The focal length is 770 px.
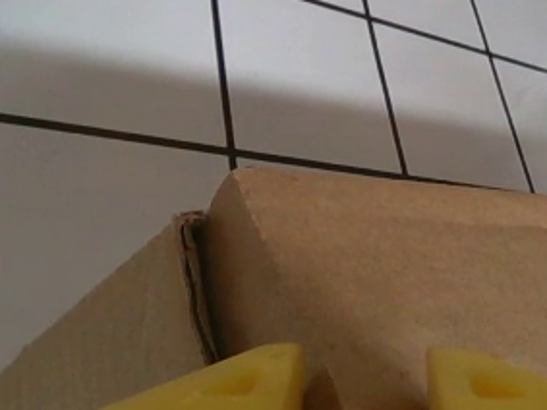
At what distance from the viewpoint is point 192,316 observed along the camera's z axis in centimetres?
12.1

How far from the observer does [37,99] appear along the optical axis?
29.3 cm

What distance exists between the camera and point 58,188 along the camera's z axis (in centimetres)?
28.3

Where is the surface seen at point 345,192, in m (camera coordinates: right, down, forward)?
(0.012, -0.002, 0.127)

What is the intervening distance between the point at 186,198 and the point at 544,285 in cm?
19.5

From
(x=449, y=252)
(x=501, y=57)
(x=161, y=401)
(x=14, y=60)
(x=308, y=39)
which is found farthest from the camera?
(x=501, y=57)

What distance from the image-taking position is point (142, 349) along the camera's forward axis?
13.4cm

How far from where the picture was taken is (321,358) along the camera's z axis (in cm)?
9.8

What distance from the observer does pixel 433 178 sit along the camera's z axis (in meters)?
0.395

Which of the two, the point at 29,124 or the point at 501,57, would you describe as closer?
the point at 29,124

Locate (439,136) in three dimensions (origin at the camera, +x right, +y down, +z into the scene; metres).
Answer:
(0.091, -0.037, 0.411)

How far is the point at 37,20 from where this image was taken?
0.306 m

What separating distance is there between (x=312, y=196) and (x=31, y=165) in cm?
18.3

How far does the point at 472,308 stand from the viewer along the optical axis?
0.121m

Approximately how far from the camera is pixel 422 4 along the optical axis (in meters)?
0.456

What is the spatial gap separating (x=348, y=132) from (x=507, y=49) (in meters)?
0.177

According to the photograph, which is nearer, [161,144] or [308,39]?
[161,144]

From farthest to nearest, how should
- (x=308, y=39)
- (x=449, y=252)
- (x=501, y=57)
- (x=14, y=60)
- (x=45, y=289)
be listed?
(x=501, y=57)
(x=308, y=39)
(x=14, y=60)
(x=45, y=289)
(x=449, y=252)

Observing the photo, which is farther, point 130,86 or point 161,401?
point 130,86

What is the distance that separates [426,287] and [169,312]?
0.134 ft

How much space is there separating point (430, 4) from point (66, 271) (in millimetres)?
290

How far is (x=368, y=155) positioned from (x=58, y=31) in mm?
155

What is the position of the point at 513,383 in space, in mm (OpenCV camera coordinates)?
(25, 19, 81)
